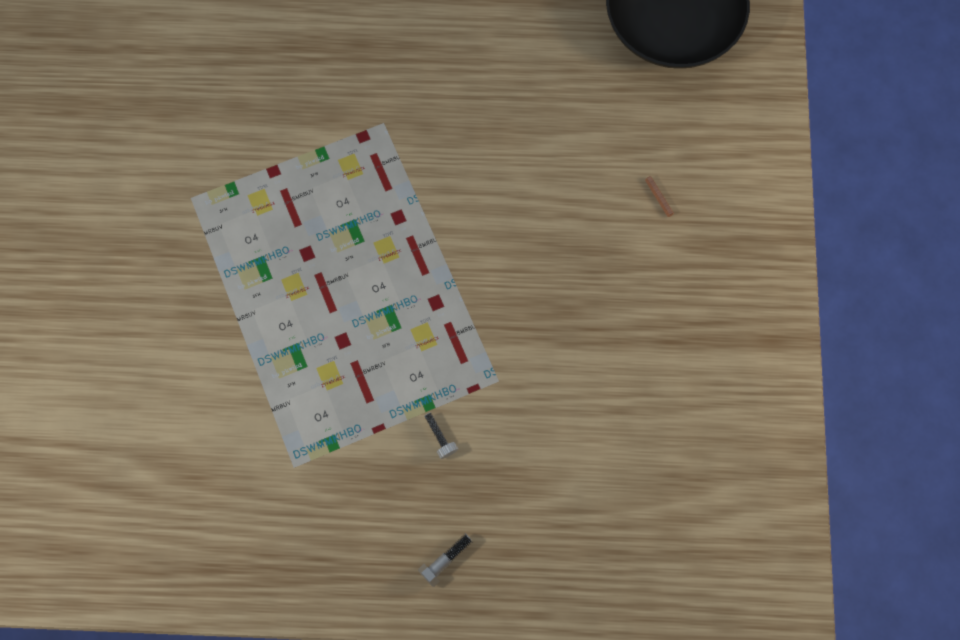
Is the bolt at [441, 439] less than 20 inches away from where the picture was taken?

no

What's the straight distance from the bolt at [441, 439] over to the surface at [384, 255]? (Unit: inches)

~7.7 inches

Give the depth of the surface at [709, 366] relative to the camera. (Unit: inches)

Looks like 41.1 inches.

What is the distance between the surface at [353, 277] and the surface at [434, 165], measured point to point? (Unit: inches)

~5.6 inches

